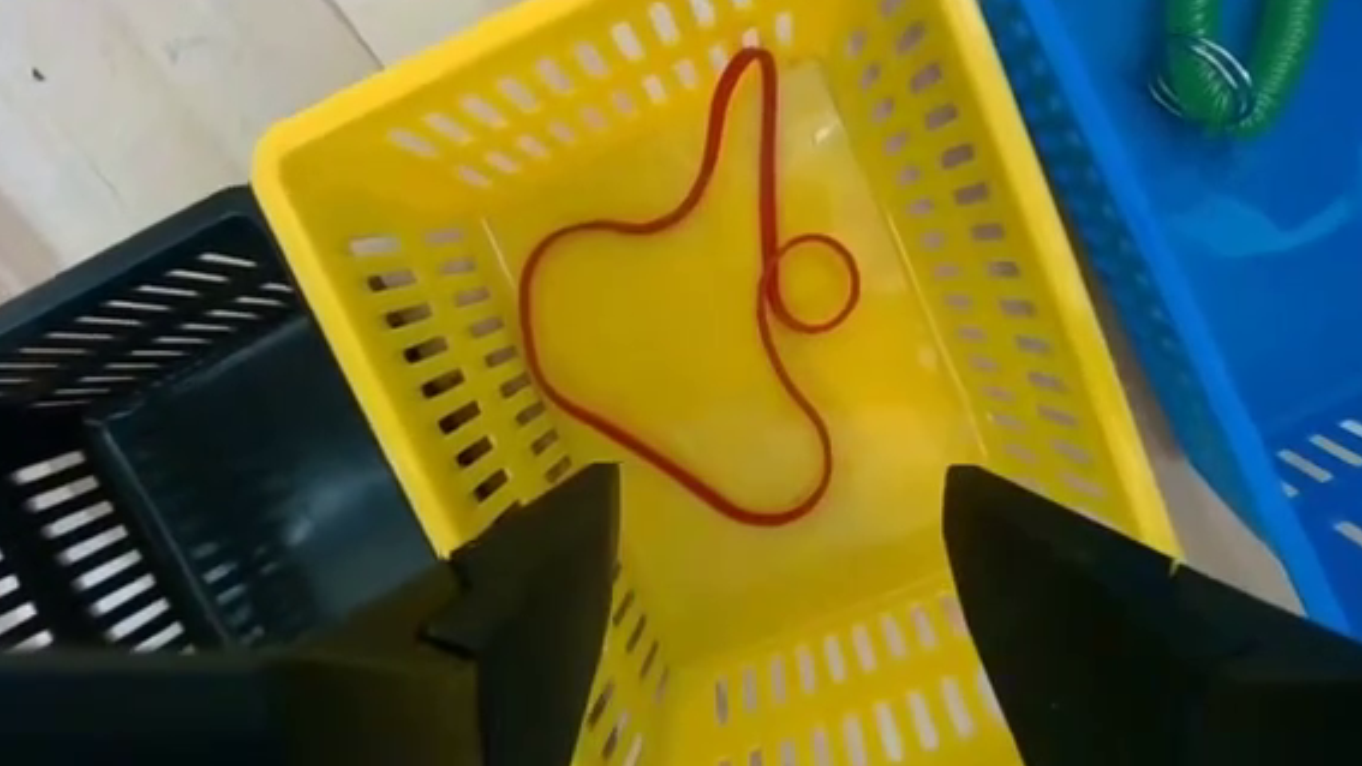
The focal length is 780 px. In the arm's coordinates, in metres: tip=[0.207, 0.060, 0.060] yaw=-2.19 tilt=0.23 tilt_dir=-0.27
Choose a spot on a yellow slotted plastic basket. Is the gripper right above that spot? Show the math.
Yellow slotted plastic basket: at (397, 178)
Going straight down, the gripper lands at: (780, 398)
Gap right in the picture ~ -0.072 m
Gap up in the picture ~ 0.047 m
Picture right, in the arm's axes = (cos(yaw), sin(yaw)) = (cos(-2.19), sin(-2.19)) = (-0.580, -0.814)
Picture up, in the arm's axes = (-sin(yaw), cos(yaw)) = (0.814, -0.580)
Move = gap right * picture right + gap up * picture up = -0.072 * (-0.580, -0.814) + 0.047 * (0.814, -0.580) = (0.080, 0.031) m
New position = tip + move = (0.207, 0.060) + (0.080, 0.031) = (0.287, 0.091) m
Distance to move = sqrt(0.080**2 + 0.031**2) = 0.086 m
Lined up (within 0.02 m)? 0.086 >= 0.02, so no
